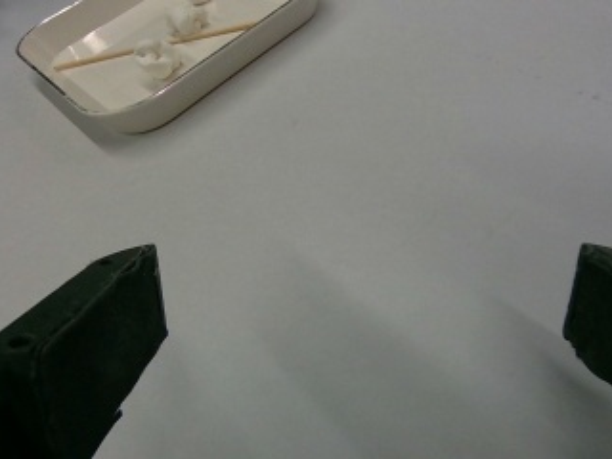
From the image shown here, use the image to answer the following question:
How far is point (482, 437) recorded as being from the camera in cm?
9.5

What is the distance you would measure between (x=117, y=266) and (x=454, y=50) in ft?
0.562

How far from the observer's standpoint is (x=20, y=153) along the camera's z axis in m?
0.220

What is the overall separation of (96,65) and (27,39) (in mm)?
49

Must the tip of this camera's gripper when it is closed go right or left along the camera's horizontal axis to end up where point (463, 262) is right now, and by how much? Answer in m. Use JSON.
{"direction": "right", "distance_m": 0.034}

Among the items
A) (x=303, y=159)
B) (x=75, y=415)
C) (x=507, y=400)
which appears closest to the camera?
(x=75, y=415)

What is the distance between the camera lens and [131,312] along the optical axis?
0.077 m

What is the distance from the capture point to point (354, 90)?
18.4 cm

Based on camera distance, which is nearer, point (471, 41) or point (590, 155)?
point (590, 155)

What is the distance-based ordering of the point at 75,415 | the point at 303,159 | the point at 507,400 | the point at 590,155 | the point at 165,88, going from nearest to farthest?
the point at 75,415 < the point at 507,400 < the point at 590,155 < the point at 303,159 < the point at 165,88

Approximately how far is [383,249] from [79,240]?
121mm

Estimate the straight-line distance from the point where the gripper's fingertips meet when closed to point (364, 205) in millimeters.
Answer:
37

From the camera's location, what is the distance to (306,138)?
17.3 centimetres

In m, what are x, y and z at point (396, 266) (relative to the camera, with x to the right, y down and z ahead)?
(0.028, 0.011, 0.128)

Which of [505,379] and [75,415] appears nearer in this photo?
[75,415]

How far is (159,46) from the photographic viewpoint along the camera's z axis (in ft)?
0.689

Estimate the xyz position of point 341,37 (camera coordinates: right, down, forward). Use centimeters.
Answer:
(1.9, -9.9, 21.3)

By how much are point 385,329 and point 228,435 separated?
50 millimetres

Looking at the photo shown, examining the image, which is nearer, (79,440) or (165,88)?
(79,440)

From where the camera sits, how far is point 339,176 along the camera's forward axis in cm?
15.6

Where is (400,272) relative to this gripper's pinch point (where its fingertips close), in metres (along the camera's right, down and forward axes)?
(0.015, 0.007, 0.014)

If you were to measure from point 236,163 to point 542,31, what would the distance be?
146 mm

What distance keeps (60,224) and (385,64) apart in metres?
0.159

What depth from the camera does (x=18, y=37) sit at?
31.7 cm

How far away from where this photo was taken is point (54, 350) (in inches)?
2.32

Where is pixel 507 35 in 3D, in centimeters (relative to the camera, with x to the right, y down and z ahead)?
(9.1, -8.8, 18.2)

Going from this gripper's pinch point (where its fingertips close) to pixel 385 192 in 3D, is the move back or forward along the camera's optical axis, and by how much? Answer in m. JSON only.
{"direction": "forward", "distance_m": 0.034}
